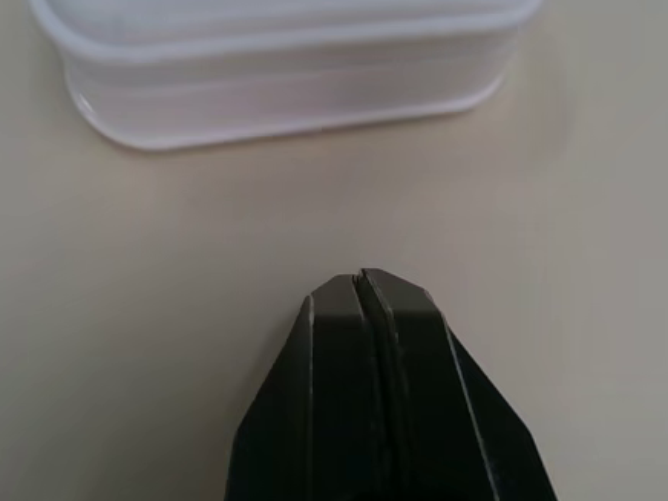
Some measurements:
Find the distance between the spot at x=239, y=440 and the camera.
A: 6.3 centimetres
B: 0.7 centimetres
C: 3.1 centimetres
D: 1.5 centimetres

A

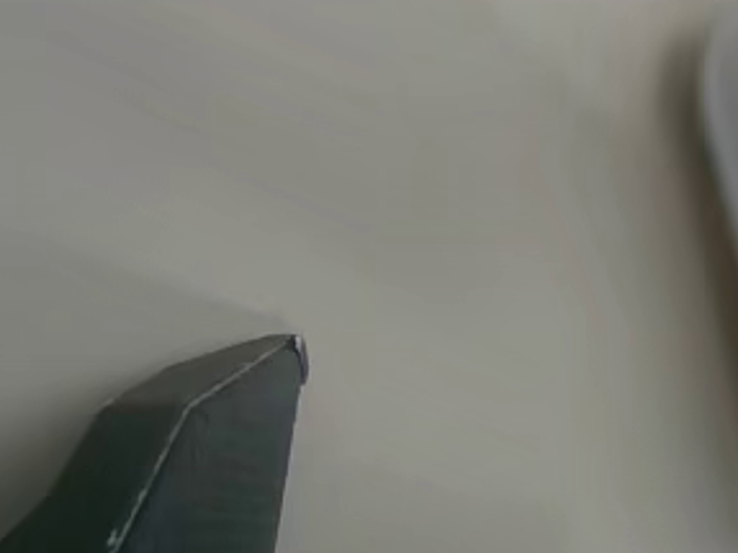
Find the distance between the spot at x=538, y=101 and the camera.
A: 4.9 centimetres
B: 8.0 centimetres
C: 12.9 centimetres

C

